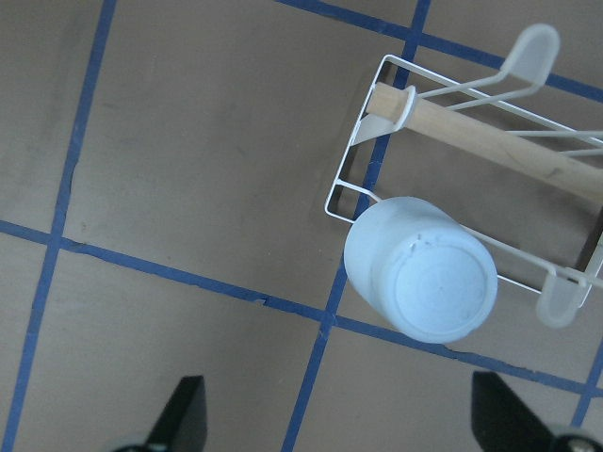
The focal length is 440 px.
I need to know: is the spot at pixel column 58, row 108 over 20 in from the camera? No.
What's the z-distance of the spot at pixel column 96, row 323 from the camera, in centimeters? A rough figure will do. Roughly 37 cm from the viewpoint.
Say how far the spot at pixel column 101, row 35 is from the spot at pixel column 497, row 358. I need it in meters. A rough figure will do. roughly 0.42 m
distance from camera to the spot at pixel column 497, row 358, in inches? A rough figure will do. 15 in, roughly.
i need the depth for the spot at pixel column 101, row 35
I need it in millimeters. Estimated at 338 mm.
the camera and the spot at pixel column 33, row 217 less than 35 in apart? Yes.
